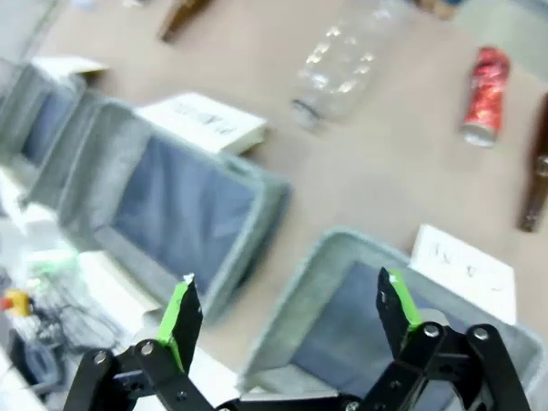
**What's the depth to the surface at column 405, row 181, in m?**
Approx. 0.391 m.

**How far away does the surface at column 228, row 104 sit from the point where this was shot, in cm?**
Approx. 50.8 cm.

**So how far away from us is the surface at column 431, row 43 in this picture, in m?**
Approx. 0.401 m.

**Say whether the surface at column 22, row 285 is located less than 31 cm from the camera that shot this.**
Nope.

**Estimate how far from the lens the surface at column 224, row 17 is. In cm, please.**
Approx. 55.0 cm.

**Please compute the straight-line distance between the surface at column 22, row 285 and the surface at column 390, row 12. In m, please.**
Approx. 0.872 m.

